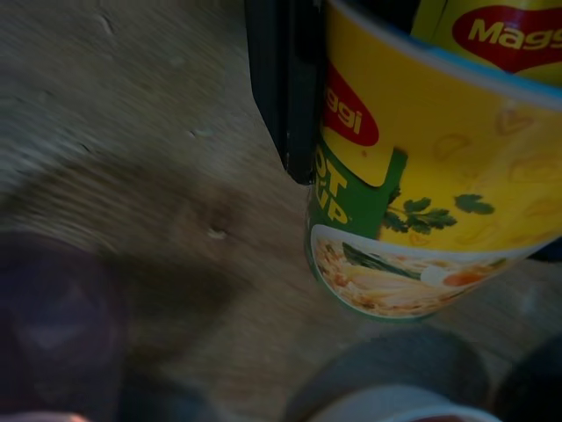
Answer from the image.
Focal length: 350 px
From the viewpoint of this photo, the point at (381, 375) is 241 millimeters away.
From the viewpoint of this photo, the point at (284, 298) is 206 millimeters away.
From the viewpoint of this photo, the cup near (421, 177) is 63 millimeters away.
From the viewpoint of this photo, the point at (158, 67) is 155 millimeters away.
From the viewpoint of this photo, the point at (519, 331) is 264 millimeters away.
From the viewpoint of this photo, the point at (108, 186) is 166 millimeters away.
